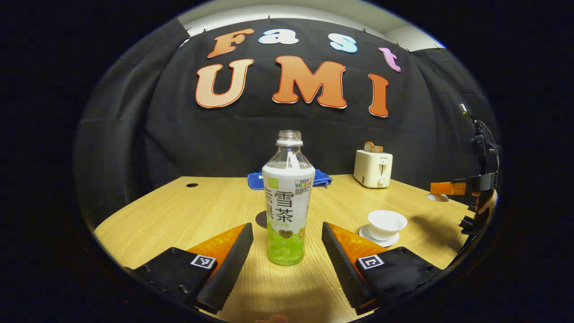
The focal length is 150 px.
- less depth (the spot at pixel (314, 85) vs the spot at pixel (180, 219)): spot at pixel (180, 219)
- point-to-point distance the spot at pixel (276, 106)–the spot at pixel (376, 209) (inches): 24.0
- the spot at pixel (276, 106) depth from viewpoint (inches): 23.9
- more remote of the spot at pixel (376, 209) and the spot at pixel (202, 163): spot at pixel (202, 163)
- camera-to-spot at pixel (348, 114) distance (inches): 25.3
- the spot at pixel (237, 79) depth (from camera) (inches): 21.7
